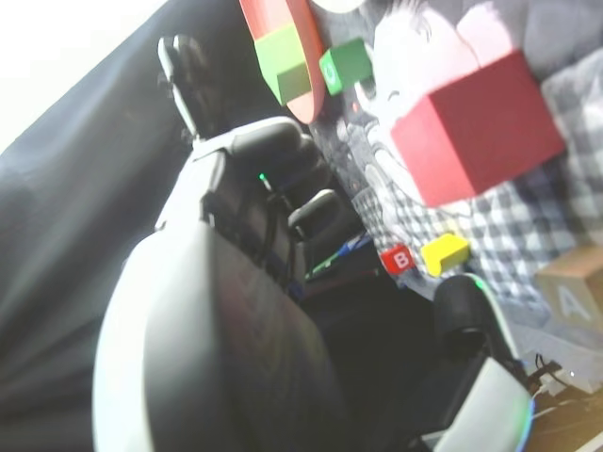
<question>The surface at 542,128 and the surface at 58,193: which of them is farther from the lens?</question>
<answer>The surface at 58,193.</answer>
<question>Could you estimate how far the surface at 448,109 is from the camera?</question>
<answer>113 mm.</answer>
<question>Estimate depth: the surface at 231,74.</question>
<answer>465 mm.</answer>
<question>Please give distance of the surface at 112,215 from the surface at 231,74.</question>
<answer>277 mm.</answer>
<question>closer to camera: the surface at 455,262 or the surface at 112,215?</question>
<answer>The surface at 455,262.</answer>
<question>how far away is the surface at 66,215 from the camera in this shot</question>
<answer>388 mm.</answer>
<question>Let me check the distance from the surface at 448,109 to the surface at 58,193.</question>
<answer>478 mm.</answer>
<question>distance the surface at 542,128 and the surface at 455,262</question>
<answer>114 mm.</answer>
